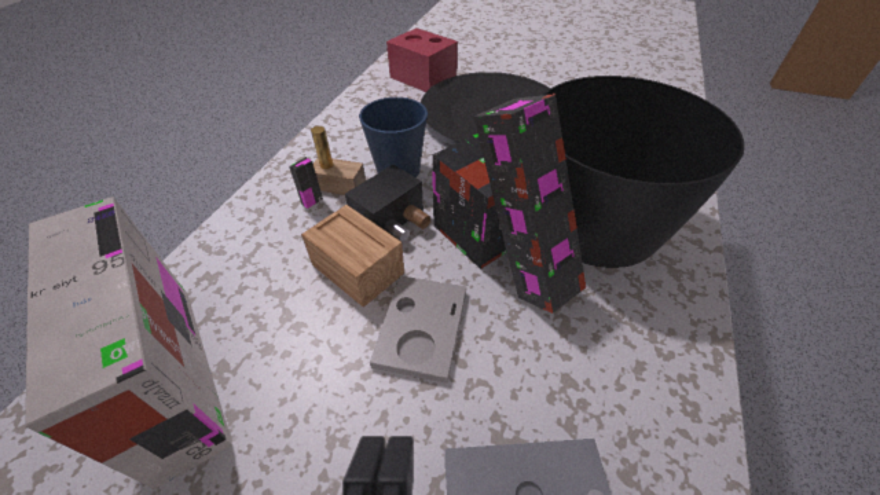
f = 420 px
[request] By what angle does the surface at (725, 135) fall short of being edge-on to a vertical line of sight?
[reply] about 5°
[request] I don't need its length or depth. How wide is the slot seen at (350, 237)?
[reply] about 2.9 centimetres
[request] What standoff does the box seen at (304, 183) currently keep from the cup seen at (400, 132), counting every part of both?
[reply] about 7.1 centimetres
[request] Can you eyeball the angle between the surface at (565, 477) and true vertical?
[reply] about 90°
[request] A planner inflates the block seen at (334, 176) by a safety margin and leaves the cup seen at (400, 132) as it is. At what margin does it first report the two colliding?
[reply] about 1.4 centimetres
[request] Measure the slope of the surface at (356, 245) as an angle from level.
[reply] about 1°
